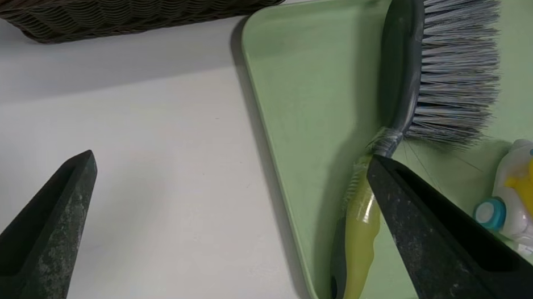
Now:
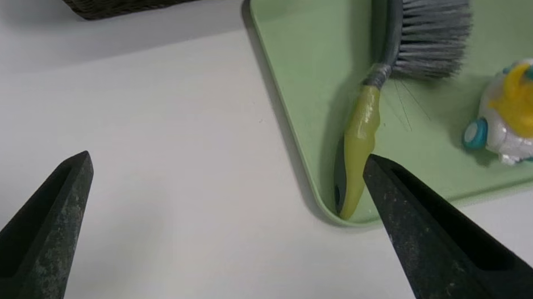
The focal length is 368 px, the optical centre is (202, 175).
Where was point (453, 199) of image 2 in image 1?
hidden
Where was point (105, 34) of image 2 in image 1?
[64, 62]
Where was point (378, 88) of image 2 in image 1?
hidden
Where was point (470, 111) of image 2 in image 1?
[484, 184]
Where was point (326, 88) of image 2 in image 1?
[325, 148]
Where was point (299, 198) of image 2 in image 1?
[288, 284]
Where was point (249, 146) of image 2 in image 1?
[234, 217]
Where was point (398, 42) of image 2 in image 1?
[413, 104]
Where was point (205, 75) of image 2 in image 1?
[185, 124]
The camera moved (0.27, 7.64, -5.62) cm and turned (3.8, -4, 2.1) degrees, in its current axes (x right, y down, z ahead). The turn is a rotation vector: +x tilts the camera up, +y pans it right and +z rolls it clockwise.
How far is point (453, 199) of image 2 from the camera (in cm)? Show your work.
In image 1: hidden, so can't triangulate
Estimated depth ≈ 31.4 cm
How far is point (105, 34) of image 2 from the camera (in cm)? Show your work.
In image 1: (64, 62)
Lens distortion: small
Corrected for the turn = (64, 62) rotated by (-3.8, 4, -2.1) degrees = (91, 95)
Disparity in y = 95 - 34 = 61 px
Pixels from centre = 95 - 175 = -80 px
Depth = (focal length * move down - pixels from centre * move ahead) / disparity = (368 * 7.64 - (-80) * (-5.62)) / 61 = (2811.52 - 449.6) / 61 = 2361.92 / 61 = 38.7 cm
